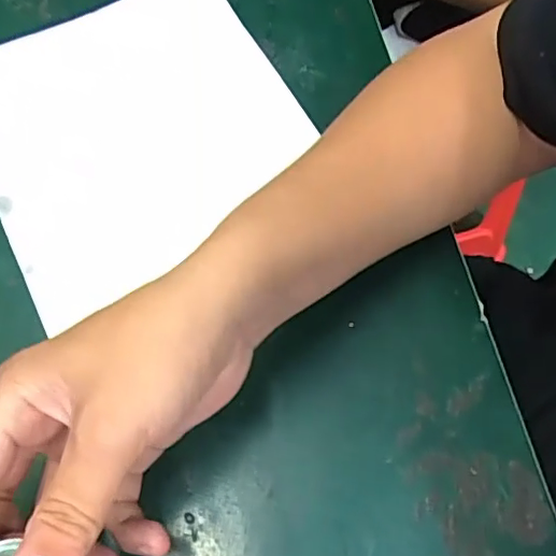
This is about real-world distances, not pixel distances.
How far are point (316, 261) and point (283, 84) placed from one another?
0.620 ft

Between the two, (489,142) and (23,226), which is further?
(23,226)

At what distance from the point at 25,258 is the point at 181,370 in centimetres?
18.5

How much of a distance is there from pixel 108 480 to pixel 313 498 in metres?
0.13

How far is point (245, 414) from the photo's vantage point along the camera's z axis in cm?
31.8

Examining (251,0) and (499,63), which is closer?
(499,63)

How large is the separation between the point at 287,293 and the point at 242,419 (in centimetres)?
8.7

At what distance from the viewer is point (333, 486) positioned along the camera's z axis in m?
0.31

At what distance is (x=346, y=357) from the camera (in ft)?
1.11

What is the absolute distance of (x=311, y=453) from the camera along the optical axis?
316 mm

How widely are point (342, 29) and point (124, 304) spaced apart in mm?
310

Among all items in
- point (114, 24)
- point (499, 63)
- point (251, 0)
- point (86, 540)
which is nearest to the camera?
point (86, 540)

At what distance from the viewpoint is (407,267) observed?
1.187 ft

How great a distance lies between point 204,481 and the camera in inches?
12.16

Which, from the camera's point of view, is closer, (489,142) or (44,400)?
(44,400)

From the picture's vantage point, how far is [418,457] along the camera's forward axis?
0.32 meters

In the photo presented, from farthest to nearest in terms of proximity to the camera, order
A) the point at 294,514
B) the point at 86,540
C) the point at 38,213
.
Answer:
the point at 38,213 → the point at 294,514 → the point at 86,540

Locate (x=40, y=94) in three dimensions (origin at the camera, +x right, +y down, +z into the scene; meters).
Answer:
(-0.156, -0.120, 0.395)

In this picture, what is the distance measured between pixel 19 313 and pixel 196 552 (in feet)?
0.55

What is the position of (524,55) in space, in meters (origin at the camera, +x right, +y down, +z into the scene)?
(0.125, -0.113, 0.314)

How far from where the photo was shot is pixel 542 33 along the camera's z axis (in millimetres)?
308

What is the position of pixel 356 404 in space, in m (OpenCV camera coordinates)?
(0.042, 0.069, 0.327)

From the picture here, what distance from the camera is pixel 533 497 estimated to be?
0.31 meters
